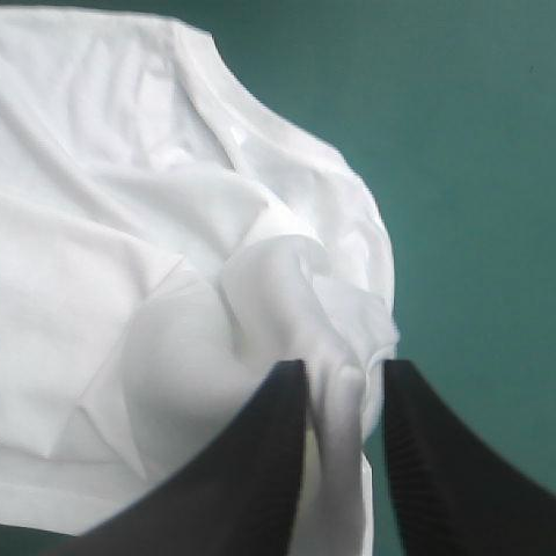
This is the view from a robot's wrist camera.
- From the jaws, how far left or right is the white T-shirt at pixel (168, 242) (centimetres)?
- Left: 11.5 centimetres
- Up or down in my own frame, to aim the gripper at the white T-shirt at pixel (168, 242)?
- Down
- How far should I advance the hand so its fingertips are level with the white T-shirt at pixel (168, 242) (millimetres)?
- 264 millimetres
